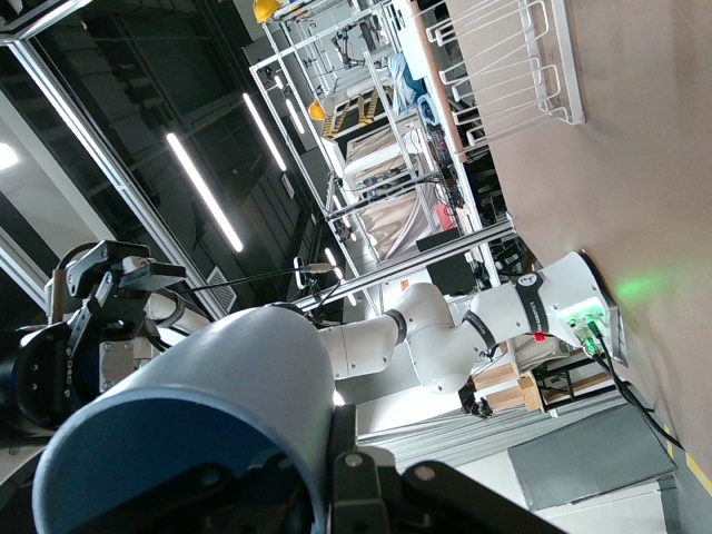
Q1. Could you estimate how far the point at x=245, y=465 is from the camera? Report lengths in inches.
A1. about 7.0 inches

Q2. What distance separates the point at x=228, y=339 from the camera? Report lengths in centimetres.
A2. about 13.4 centimetres

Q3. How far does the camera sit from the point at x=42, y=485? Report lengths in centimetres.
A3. about 11.0 centimetres

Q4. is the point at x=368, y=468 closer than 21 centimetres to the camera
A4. yes

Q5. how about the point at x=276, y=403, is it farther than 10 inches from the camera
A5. no

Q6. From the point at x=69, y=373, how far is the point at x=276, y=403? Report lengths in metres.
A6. about 0.287 metres

